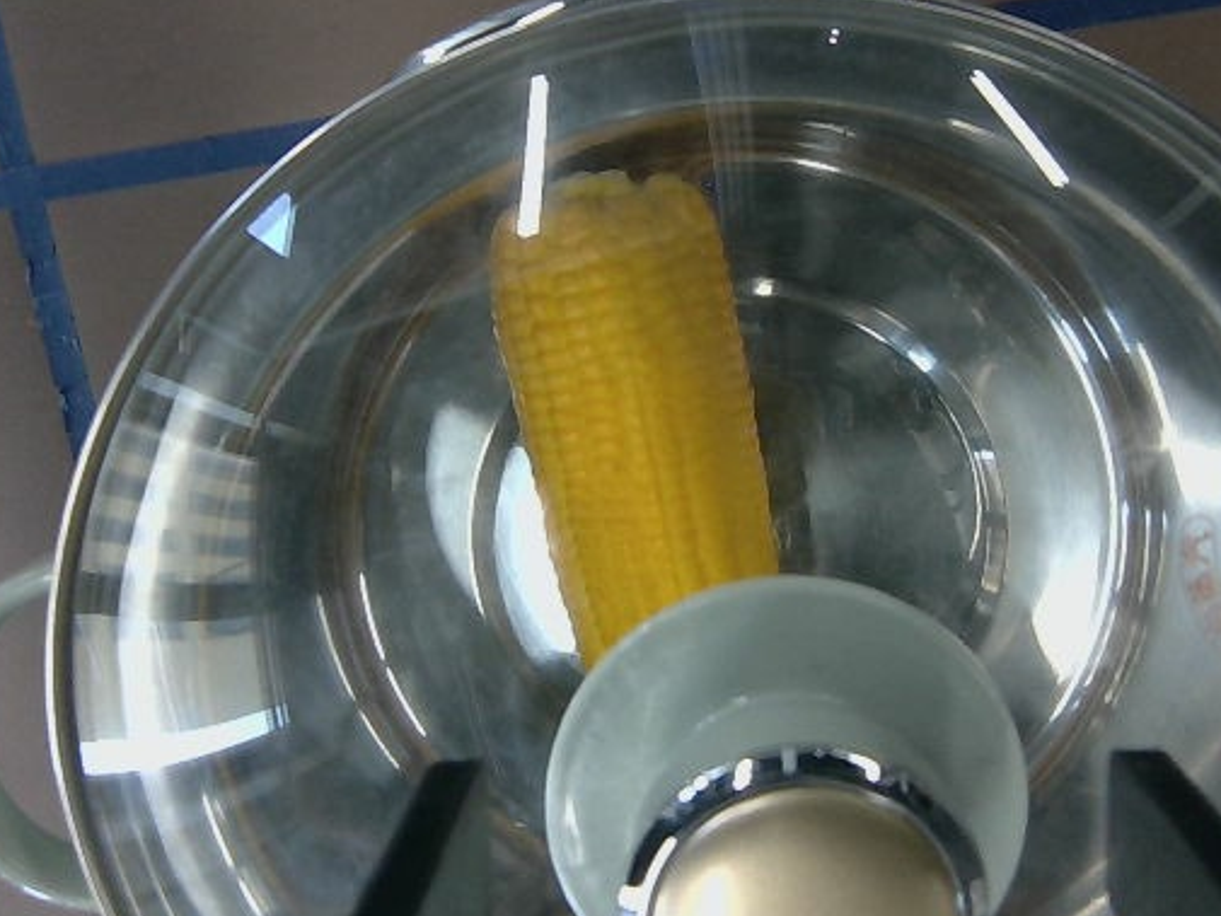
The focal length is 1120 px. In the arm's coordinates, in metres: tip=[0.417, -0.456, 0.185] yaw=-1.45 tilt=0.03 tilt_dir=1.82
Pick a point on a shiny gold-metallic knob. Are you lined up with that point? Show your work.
Shiny gold-metallic knob: pixel (799, 897)
Where the gripper would land: (791, 787)
Error right in the image ~ 0.001 m
Error up in the image ~ -0.008 m
Image right, in the arm's axes = (cos(yaw), sin(yaw)) = (cos(-1.45), sin(-1.45)) = (0.121, -0.993)
Image up, in the arm's axes = (-sin(yaw), cos(yaw)) = (0.993, 0.121)
Move = error right * image right + error up * image up = 0.001 * (0.121, -0.993) + (-0.008) * (0.993, 0.121) = (-0.008, -0.002) m
Goal = tip + move = (0.417, -0.456) + (-0.008, -0.002) = (0.409, -0.458) m
Length of the move = sqrt((-0.008)**2 + (-0.002)**2) = 0.008 m
Lined up (within 0.02 m)? 0.008 < 0.02, so yes
